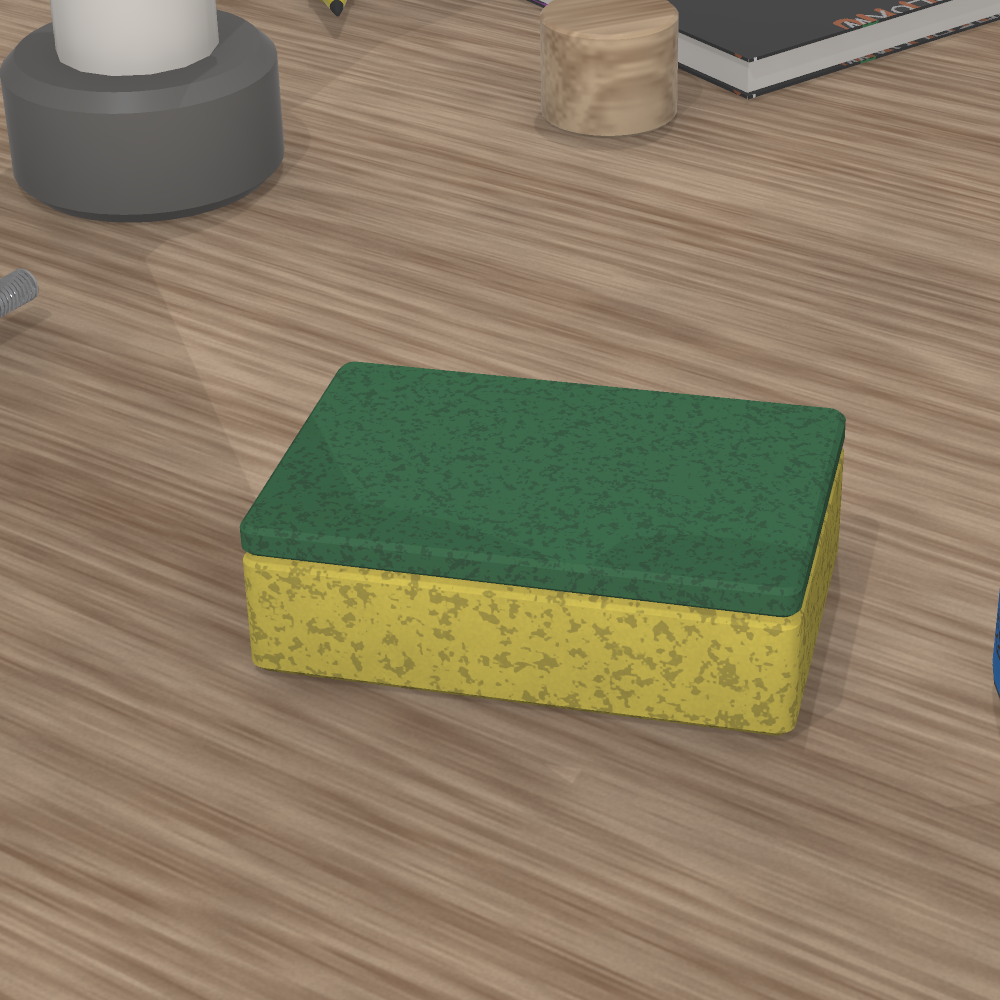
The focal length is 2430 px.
- I'm trying to tell which is farther from the camera, the cylinder at x=609, y=66 or the sponge at x=550, y=545. Use a full sentence.
- Comparing how far the cylinder at x=609, y=66 and the sponge at x=550, y=545 are from the camera, the farther is the cylinder.
- Quick one: depth of the point at x=455, y=250? Use a full sentence.
- The range from the camera to the point at x=455, y=250 is 0.596 meters.
- Taking depth into account, what's the distance between the sponge at x=550, y=545 and the point at x=220, y=3? Use a full sentence.
- The point at x=220, y=3 lies at a distance from the sponge at x=550, y=545 of about 0.379 meters.
- The point at x=758, y=814 is how far from the camera? Tell me briefly.
- The point at x=758, y=814 is at a depth of 0.407 meters.
- Compare the depth of the point at x=620, y=646 and the point at x=220, y=3; which is closer to the camera? Use a full sentence.
- Between the point at x=620, y=646 and the point at x=220, y=3, the one more in the foreground is the point at x=620, y=646.
- Checking: how far is the point at x=758, y=814 from the cylinder at x=609, y=66? Use a full sentence.
- Going straight from the point at x=758, y=814 to the cylinder at x=609, y=66 covers 0.289 meters.
